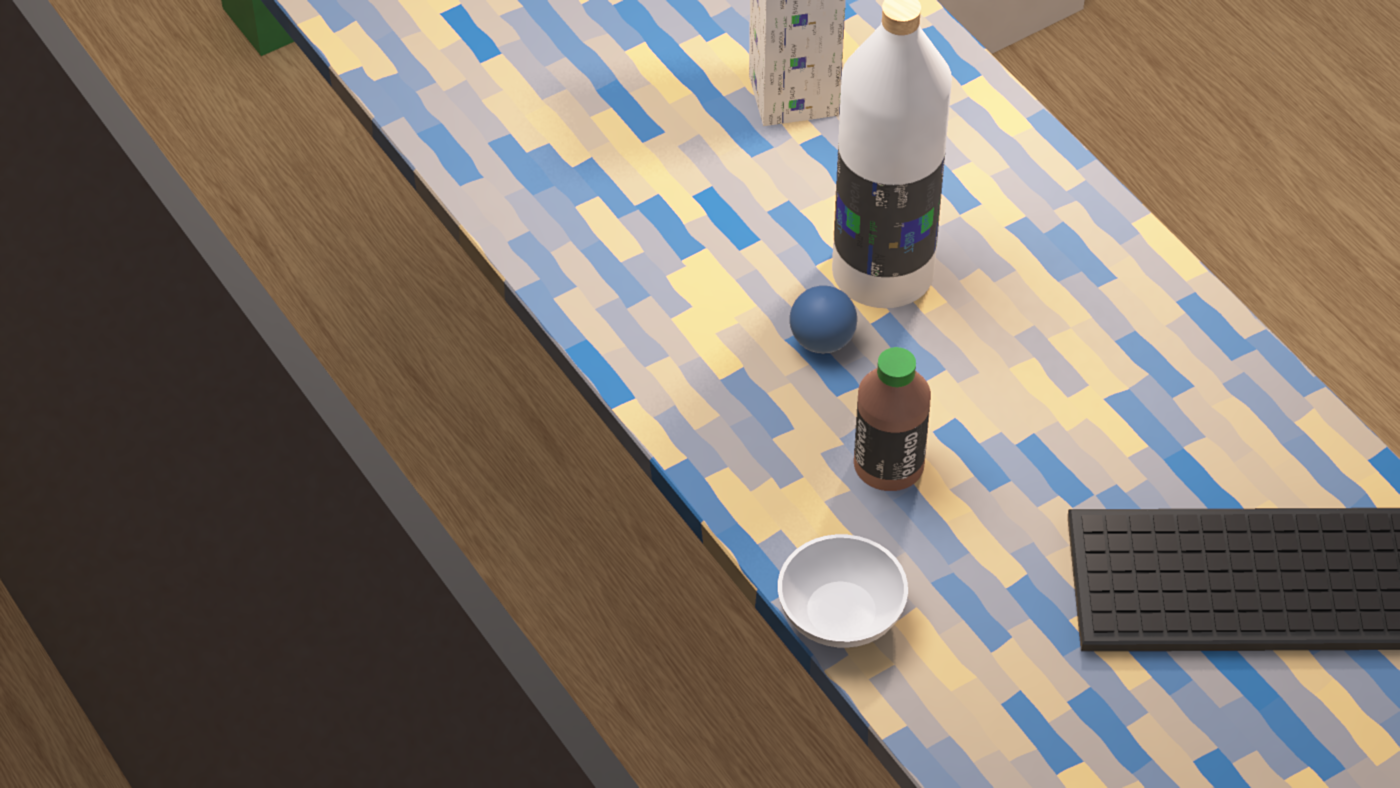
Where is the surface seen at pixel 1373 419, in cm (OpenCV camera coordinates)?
(79.7, 3.0, 360.6)

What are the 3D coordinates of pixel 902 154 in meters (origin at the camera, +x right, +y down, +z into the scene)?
(0.162, -0.192, 2.439)

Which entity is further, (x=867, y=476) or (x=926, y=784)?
(x=867, y=476)

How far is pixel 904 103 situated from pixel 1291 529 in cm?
45.7

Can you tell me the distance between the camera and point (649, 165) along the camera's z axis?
2.691 m

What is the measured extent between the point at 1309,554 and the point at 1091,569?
6.84 inches

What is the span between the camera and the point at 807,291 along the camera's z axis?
2533 millimetres

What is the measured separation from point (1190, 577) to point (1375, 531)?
0.521 feet

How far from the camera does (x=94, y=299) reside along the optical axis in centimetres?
227.5

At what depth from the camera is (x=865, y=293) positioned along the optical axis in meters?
2.578

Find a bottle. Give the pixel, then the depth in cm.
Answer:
(890,162), 244.6 cm

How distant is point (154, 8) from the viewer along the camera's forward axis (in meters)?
4.038

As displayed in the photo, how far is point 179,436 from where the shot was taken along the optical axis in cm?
222.9

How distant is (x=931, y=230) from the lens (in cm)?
253.7

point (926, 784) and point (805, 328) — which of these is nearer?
point (926, 784)

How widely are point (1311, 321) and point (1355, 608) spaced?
4.494 feet

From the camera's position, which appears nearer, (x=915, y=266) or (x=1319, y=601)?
(x=1319, y=601)

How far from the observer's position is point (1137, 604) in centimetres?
238.1

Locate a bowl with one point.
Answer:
(842,590)
